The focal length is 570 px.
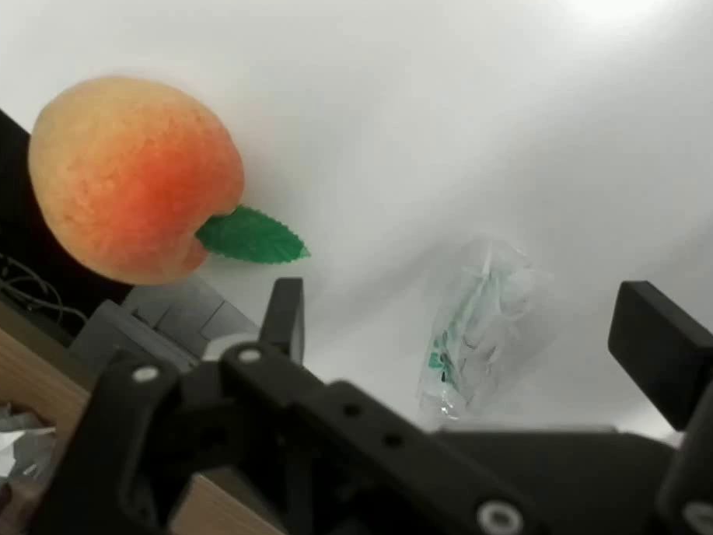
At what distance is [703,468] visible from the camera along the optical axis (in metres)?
0.075

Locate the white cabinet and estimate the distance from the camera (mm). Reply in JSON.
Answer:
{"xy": [380, 124], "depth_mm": 249}

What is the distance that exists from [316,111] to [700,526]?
0.216 metres

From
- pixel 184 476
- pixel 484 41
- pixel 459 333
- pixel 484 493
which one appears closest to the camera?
pixel 484 493

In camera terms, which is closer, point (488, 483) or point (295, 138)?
point (488, 483)

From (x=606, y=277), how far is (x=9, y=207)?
1.015 meters

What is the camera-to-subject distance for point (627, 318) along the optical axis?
154 mm

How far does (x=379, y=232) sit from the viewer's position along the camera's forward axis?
26.6 cm

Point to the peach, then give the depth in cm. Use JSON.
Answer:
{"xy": [135, 178], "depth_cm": 22.0}

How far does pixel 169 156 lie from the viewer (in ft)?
0.739

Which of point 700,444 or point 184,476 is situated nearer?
point 700,444

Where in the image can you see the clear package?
(485, 326)

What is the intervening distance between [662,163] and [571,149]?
37 millimetres

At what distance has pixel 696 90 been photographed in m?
0.228

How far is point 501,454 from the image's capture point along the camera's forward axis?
0.089m

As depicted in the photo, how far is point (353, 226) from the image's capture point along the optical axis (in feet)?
0.875

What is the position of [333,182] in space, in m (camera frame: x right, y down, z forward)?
(-0.011, -0.039, 0.261)

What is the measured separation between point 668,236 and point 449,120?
108mm

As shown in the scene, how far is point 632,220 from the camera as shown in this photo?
0.249m

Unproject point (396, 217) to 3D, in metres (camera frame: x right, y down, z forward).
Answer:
(0.019, -0.023, 0.263)
